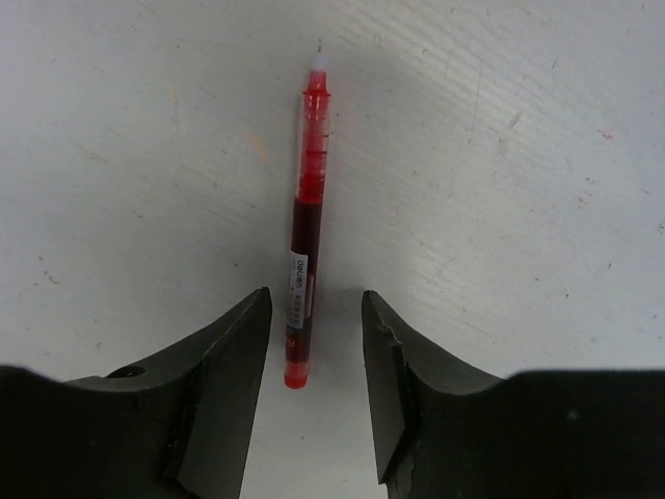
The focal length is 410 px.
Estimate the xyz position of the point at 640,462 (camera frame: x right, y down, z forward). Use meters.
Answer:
(0.023, 0.015, 0.030)

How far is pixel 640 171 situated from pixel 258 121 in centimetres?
12.6

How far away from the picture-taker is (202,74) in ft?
0.413

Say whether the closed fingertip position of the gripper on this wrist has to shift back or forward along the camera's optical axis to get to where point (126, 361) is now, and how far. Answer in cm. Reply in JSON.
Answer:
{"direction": "forward", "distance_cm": 1.9}

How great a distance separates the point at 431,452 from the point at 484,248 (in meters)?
0.098

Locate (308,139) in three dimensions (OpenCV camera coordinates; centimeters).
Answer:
(-0.8, -3.6, 12.8)

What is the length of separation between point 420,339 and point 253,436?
117 mm

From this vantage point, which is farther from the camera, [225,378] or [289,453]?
[289,453]

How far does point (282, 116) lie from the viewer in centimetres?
13.0

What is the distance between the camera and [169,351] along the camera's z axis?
8.9cm

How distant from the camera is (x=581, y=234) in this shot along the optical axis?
140 mm

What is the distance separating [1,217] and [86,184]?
37mm

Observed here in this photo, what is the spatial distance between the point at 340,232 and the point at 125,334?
97 mm

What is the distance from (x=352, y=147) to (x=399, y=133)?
0.016 metres

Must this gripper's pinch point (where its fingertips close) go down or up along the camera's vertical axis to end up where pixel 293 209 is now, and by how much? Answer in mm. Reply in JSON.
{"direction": "up", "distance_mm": 32}

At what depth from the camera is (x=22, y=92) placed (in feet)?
0.427

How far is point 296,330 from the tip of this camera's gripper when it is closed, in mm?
13

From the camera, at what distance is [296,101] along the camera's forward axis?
0.420 feet

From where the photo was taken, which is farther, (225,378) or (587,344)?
(587,344)

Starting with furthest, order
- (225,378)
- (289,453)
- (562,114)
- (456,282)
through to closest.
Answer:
(289,453) → (456,282) → (562,114) → (225,378)

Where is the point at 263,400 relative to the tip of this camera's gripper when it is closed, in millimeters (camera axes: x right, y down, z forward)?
(-23, 45, 24)

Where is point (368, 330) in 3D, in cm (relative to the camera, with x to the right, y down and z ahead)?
(1.1, 2.3, 12.5)

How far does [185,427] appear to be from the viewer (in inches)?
2.55

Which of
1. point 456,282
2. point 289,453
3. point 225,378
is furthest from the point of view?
point 289,453

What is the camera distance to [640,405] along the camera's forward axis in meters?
0.033

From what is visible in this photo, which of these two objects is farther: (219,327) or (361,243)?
(361,243)

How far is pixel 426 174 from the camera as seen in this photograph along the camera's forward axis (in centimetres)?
13.5
